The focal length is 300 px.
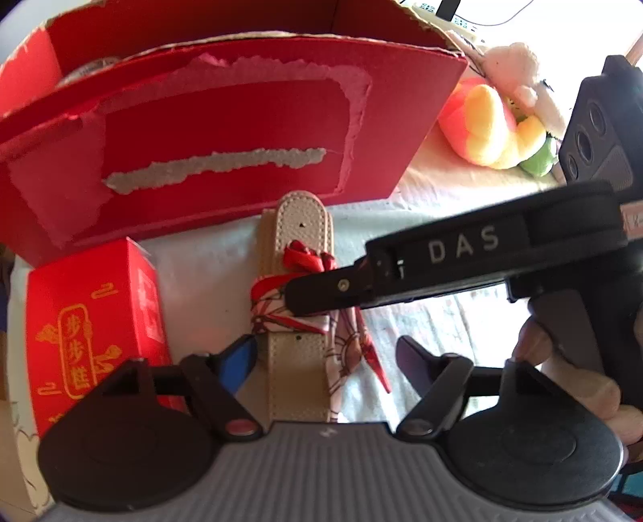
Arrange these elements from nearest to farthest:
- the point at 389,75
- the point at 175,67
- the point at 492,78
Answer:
1. the point at 175,67
2. the point at 389,75
3. the point at 492,78

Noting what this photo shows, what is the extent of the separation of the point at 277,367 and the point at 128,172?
116 millimetres

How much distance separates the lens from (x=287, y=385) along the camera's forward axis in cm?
12.4

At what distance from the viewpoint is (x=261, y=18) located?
197mm

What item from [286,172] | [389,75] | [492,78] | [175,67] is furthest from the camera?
[492,78]

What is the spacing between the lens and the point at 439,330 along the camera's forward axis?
0.185 metres

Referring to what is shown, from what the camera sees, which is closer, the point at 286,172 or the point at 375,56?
the point at 375,56

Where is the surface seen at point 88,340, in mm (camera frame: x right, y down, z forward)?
(-117, 36, 107)

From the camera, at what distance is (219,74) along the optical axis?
0.090 m

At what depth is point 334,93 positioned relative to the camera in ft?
0.385

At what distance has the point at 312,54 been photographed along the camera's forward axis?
0.309 ft

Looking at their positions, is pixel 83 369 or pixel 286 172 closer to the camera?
pixel 83 369

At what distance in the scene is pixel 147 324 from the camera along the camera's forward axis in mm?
129

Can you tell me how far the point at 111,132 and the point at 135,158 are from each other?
2.1 cm

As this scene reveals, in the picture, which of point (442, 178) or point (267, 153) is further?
point (442, 178)

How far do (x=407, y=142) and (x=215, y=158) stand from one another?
11.0 cm

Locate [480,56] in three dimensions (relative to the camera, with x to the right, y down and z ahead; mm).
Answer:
(166, -229, 231)

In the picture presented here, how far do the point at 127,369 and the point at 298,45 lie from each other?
130mm

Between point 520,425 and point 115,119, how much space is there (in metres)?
0.167

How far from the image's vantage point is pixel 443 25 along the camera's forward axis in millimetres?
432

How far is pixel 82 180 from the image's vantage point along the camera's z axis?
0.104m

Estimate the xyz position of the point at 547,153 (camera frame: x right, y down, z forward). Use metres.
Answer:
(0.245, -0.126, 0.247)

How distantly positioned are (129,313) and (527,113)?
355 millimetres
